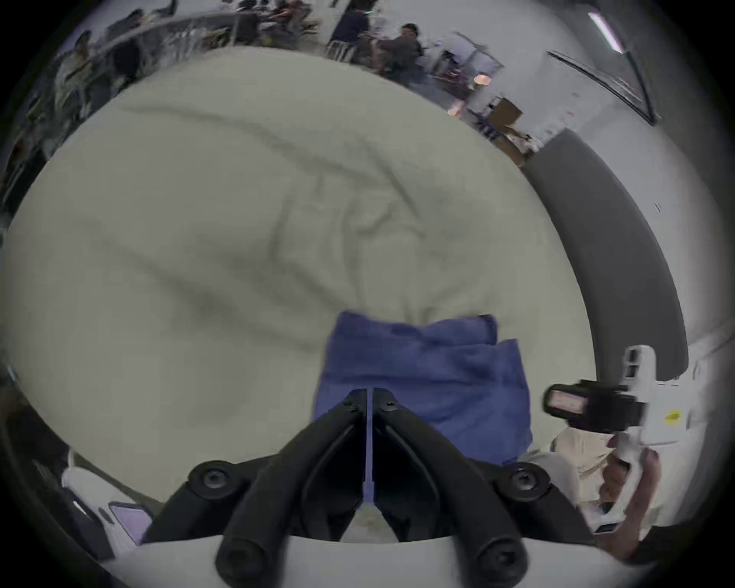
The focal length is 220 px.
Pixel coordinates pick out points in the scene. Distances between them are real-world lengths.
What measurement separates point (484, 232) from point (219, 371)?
0.467m

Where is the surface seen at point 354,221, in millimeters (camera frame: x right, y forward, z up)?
(-16, 252, 88)

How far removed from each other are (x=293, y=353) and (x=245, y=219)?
14.3cm

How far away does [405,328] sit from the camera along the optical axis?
0.216 meters

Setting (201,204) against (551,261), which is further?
(551,261)

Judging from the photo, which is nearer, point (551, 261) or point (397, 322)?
point (397, 322)

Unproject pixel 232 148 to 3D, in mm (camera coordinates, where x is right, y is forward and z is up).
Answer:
(-187, 218, 202)

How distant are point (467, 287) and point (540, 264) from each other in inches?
16.13

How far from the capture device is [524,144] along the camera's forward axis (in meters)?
2.937

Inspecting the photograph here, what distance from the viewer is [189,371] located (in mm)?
127

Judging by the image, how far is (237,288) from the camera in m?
0.168

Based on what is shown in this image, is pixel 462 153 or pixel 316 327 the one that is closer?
pixel 316 327

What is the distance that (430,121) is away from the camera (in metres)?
0.590

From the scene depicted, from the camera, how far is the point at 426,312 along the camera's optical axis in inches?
9.67

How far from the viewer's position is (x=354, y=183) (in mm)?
279

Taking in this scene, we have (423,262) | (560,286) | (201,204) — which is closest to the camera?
(201,204)

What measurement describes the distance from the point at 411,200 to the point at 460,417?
1.012 feet

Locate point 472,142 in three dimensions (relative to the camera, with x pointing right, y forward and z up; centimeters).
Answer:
(45.2, 72.2, 65.9)

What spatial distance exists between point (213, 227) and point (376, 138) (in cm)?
35.1

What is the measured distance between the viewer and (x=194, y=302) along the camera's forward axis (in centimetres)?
14.7

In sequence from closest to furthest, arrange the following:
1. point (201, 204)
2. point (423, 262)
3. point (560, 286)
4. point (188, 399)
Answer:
point (188, 399)
point (201, 204)
point (423, 262)
point (560, 286)

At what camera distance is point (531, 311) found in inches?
14.64

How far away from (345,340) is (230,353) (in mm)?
99
